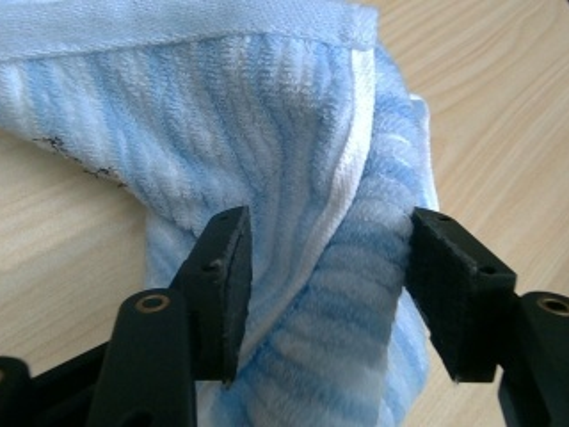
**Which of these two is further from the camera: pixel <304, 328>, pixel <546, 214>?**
pixel <546, 214>

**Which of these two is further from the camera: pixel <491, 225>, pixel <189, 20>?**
pixel <491, 225>

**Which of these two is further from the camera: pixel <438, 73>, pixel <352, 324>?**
pixel <438, 73>

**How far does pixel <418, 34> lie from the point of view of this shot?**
~23.8 cm

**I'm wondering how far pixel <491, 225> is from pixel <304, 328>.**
~16.7 cm

